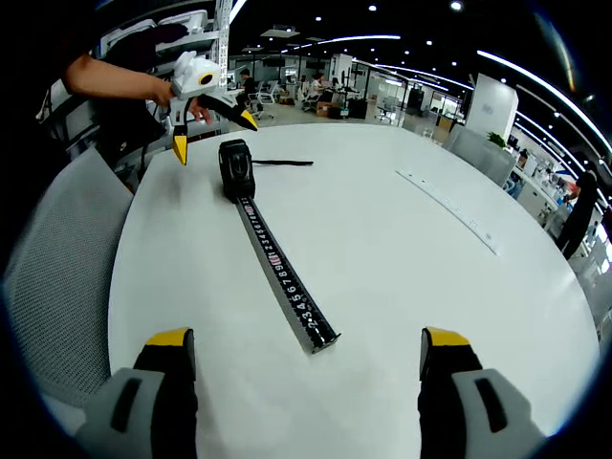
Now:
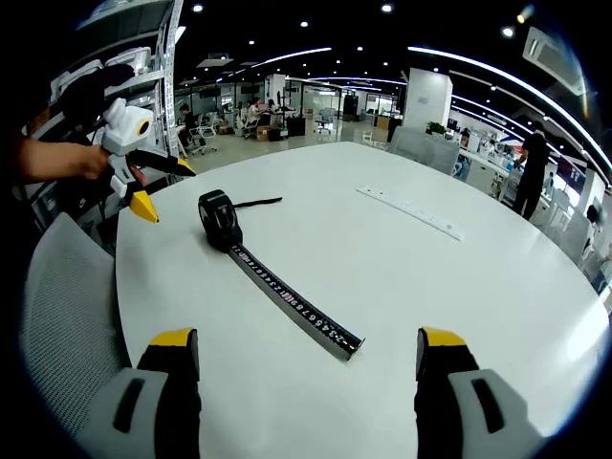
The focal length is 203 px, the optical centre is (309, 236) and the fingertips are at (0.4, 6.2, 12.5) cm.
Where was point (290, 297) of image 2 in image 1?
[277, 261]
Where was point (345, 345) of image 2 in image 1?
[316, 334]
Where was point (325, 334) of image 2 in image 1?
[297, 313]
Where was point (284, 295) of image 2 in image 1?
[271, 257]
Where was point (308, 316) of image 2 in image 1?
[287, 287]
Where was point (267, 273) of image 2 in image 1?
[264, 229]
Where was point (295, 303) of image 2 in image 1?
[279, 268]
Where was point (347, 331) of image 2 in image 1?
[324, 318]
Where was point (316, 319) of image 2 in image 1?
[295, 293]
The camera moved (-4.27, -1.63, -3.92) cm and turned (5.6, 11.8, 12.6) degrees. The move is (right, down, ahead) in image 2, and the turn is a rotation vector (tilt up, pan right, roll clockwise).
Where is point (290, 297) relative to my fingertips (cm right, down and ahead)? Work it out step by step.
Match in image 1: (277, 261)
Lens distortion: small
With the camera's turn undone = (277, 261) rotated by (-5.6, -11.8, -12.6) degrees = (240, 295)
Disparity in x = 240 - 290 = -50 px
Pixels from centre = 240 - 309 = -69 px
Depth = (focal length · move right - pixels from centre · move ahead) / disparity = (203 · (-4.27) - (-69) · (-3.92)) / (-50) = (-866.81 - 270.48) / (-50) = -1137.29 / (-50) = 22.7 cm
Right of the camera ≈ -2.3 cm
Down from the camera ≈ 7.2 cm
Offset = (right, down, depth) - fingertips = (-2.3, 7.2, 22.7) - (0.4, 6.2, 12.5) = (-2.7, 1.0, 10.2) cm
Between the fingers? no
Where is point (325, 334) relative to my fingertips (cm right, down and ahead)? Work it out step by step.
Match in image 1: (297, 313)
Lens distortion: small
With the camera's turn undone = (297, 313) rotated by (-5.6, -11.8, -12.6) degrees = (274, 345)
Disparity in x = 274 - 325 = -51 px
Pixels from centre = 274 - 309 = -35 px
Depth = (focal length · move right - pixels from centre · move ahead) / disparity = (203 · (-4.27) - (-35) · (-3.92)) / (-51) = (-866.81 - 137.2) / (-51) = -1004.01 / (-51) = 19.7 cm
Right of the camera ≈ 1.7 cm
Down from the camera ≈ 10.5 cm
Offset = (right, down, depth) - fingertips = (1.7, 10.5, 19.7) - (0.4, 6.2, 12.5) = (1.3, 4.3, 7.2) cm
Between the fingers? no
